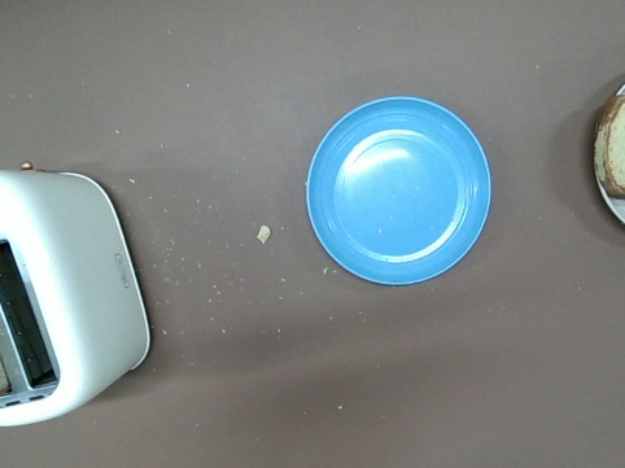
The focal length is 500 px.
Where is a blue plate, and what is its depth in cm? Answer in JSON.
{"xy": [400, 175], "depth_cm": 55.2}
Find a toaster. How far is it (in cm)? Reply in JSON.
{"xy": [36, 236], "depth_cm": 41.5}
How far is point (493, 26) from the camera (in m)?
0.53
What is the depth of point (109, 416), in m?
0.61
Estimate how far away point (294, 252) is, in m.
0.58
